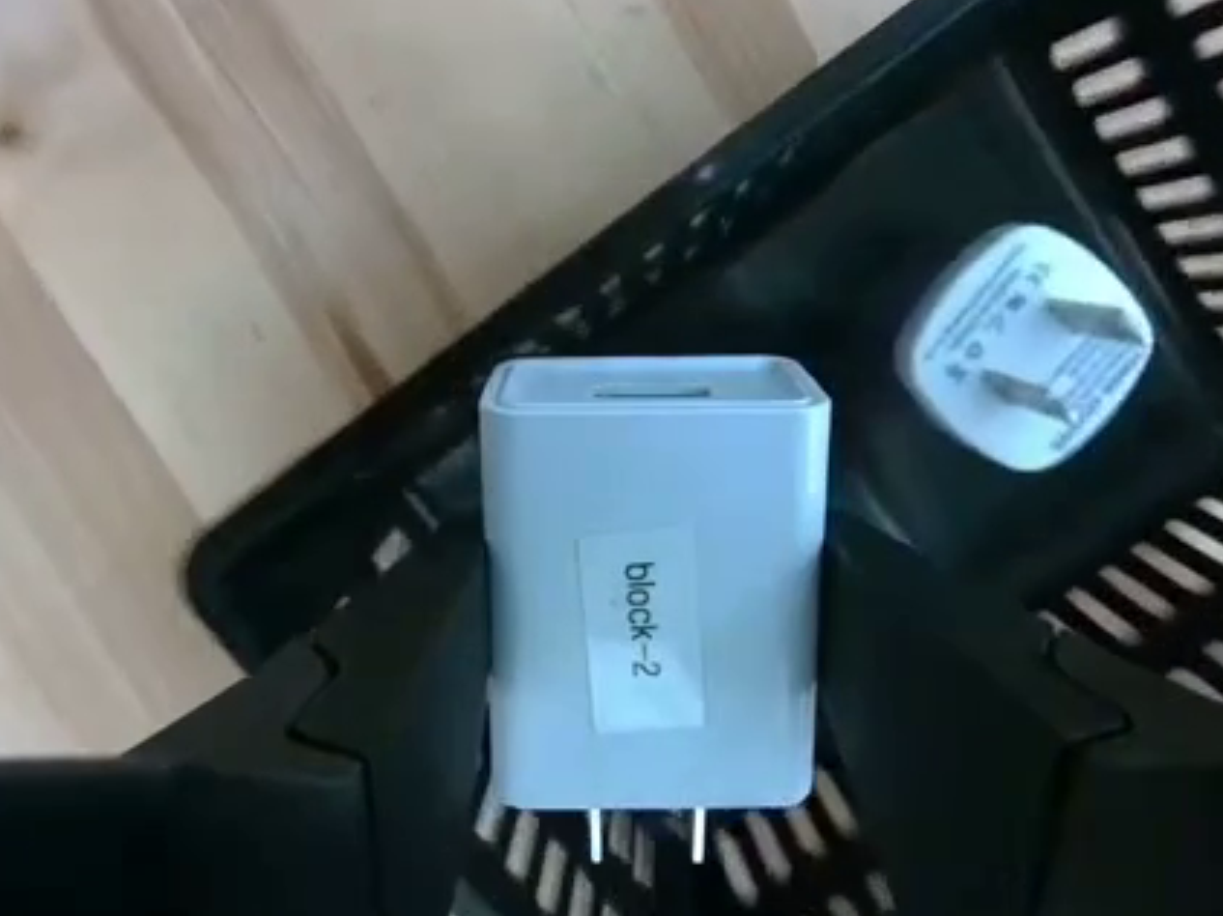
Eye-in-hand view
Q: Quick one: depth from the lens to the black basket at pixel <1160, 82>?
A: Approx. 0.137 meters.
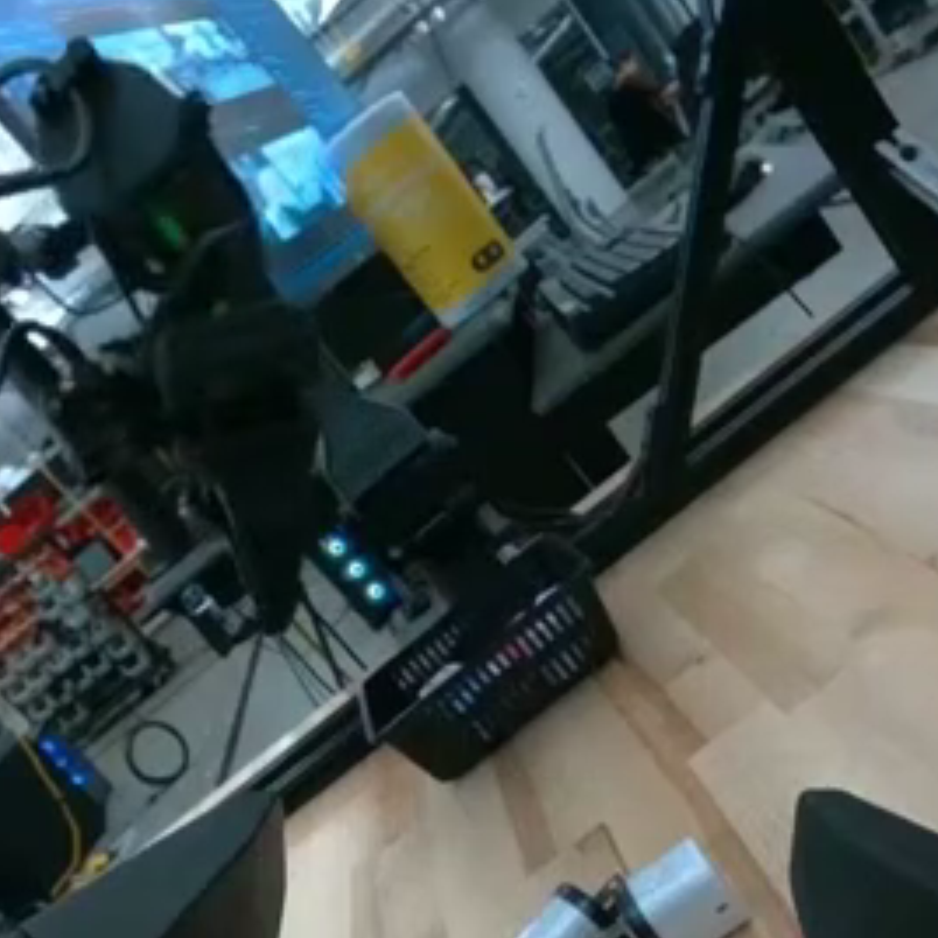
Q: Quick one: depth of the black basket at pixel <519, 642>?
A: Approx. 0.618 meters.
